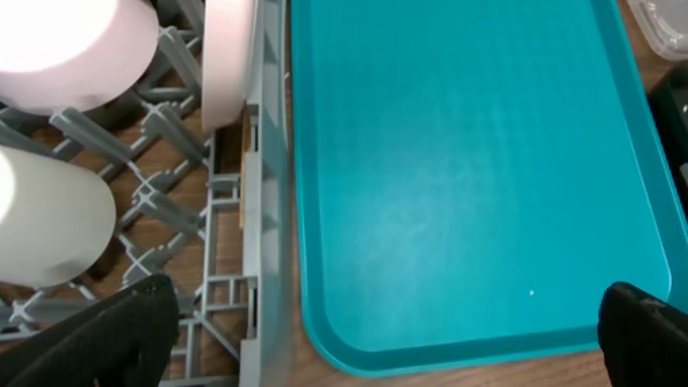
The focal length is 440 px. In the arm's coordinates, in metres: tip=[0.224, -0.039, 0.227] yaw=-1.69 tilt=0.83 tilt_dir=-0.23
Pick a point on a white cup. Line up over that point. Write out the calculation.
White cup: pixel (34, 204)
Where the gripper would land: (349, 308)
Error right in the image ~ -0.165 m
Error up in the image ~ 0.046 m
Image right, in the arm's axes = (cos(yaw), sin(yaw)) = (cos(-1.69), sin(-1.69)) = (-0.119, -0.993)
Image up, in the arm's axes = (-sin(yaw), cos(yaw)) = (0.993, -0.119)
Move = error right * image right + error up * image up = -0.165 * (-0.119, -0.993) + 0.046 * (0.993, -0.119) = (0.065, 0.158) m
New position = tip + move = (0.224, -0.039) + (0.065, 0.158) = (0.289, 0.119) m
Length of the move = sqrt(0.065**2 + 0.158**2) = 0.171 m
Lined up before moving (within 0.02 m)? 0.171 >= 0.02, so no
